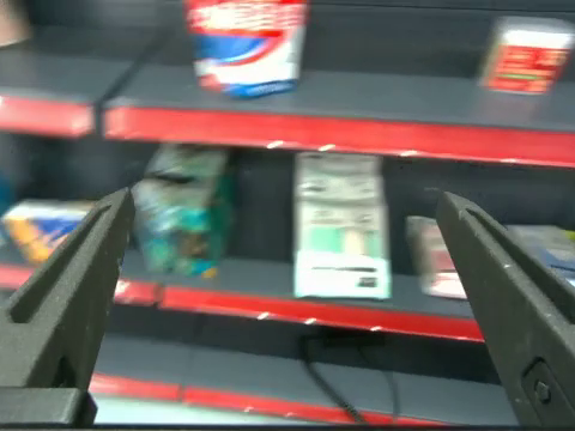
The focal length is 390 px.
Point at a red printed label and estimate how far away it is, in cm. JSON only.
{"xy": [528, 66], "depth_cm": 51.3}
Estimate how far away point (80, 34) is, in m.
0.74
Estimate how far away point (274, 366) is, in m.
1.06
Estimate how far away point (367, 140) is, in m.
0.50
